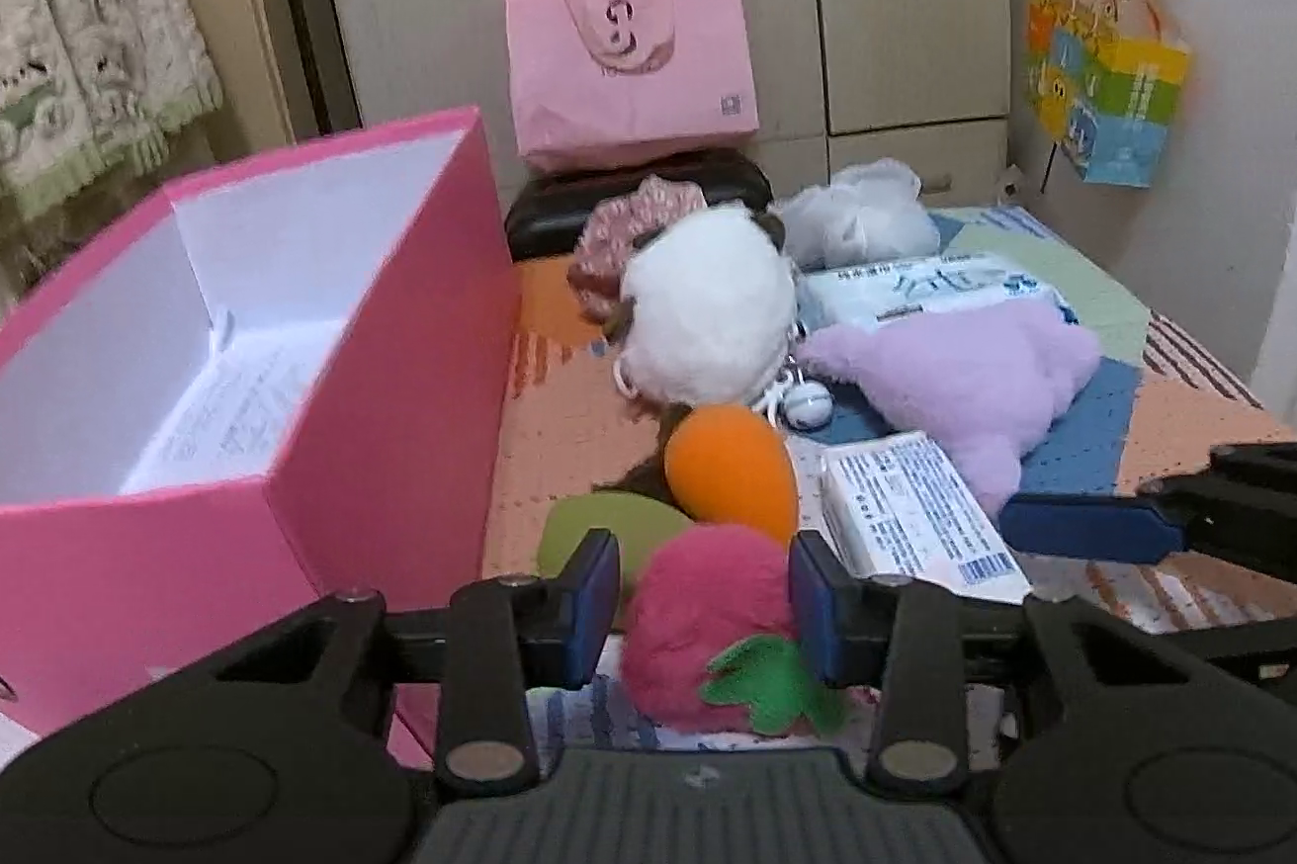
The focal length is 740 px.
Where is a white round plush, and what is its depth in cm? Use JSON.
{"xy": [713, 293], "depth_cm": 27.2}
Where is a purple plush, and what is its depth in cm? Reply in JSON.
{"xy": [976, 378], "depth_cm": 25.0}
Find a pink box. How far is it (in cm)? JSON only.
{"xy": [245, 409], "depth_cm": 33.5}
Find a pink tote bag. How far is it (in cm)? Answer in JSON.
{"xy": [630, 65], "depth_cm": 90.2}
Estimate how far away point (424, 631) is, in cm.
9.5
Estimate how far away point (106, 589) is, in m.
0.121
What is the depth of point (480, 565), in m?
0.242
